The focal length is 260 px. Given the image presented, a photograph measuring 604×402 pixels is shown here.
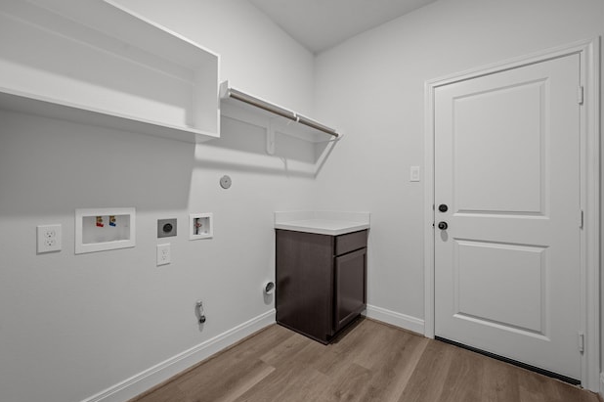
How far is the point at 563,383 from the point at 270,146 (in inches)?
95.8

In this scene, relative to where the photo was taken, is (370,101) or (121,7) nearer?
(121,7)

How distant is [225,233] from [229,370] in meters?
0.86

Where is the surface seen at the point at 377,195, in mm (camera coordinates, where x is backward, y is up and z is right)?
(-2256, 53, 667)

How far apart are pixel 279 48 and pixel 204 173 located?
1.38 m

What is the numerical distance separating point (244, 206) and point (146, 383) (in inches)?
47.0

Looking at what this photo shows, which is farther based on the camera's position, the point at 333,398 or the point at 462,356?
the point at 462,356

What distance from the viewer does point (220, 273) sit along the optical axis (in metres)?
1.80

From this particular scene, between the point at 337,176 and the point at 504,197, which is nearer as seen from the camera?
the point at 504,197

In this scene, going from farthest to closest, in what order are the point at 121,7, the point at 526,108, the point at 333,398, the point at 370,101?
the point at 370,101, the point at 526,108, the point at 333,398, the point at 121,7

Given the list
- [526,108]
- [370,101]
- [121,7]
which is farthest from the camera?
[370,101]

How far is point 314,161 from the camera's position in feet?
8.79

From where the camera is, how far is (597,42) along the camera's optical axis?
1.43 meters

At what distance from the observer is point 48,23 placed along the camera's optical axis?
1.12 m

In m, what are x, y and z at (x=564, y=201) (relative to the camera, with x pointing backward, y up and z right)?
(-1.52, 0.00, 1.56)

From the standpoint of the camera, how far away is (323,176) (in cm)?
261

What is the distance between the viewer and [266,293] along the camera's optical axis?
2135 millimetres

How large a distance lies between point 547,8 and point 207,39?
2.15 m

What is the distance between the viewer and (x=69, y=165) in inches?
46.7

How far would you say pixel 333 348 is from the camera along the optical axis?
6.01 ft

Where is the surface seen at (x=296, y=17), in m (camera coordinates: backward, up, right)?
(-2.16, 1.55, -0.05)

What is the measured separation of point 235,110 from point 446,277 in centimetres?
199

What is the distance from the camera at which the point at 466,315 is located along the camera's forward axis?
6.09 feet
